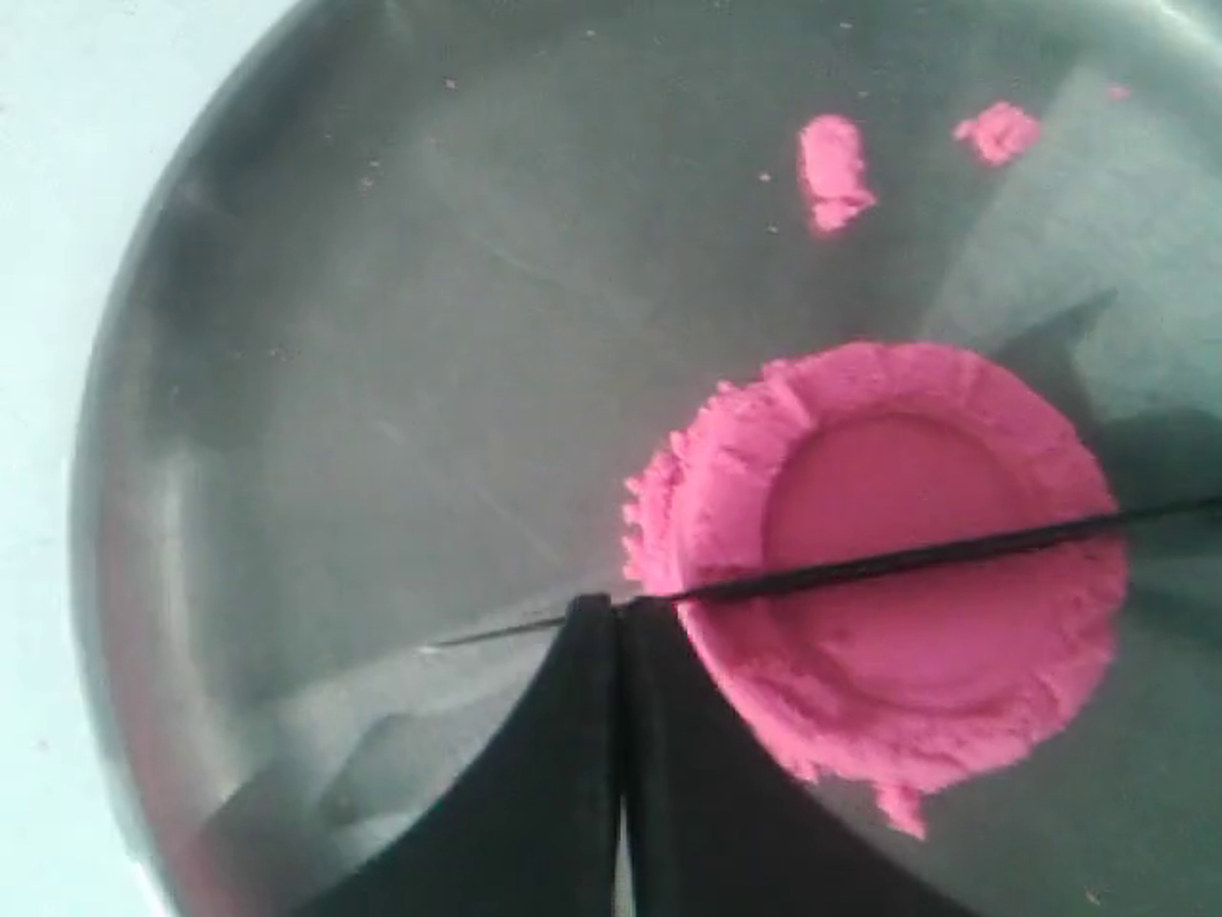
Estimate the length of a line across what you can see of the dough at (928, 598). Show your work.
True size ≈ 6.8 cm
Endpoints: (754, 380), (1041, 740)
Size in the image = sqrt((1041 - 754)^2 + (740 - 380)^2) = 460 px
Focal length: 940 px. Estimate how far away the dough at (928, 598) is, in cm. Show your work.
Distance from the camera = focal length * true size / size in the image = 940 * 6.8 / 460 = 13.9 cm
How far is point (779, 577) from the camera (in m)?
0.145
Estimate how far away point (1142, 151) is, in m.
0.192
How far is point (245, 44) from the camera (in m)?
0.201
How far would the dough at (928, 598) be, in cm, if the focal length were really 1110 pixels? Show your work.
Distance from the camera = focal length * true size / size in the image = 1110 * 6.8 / 460 = 16.4 cm
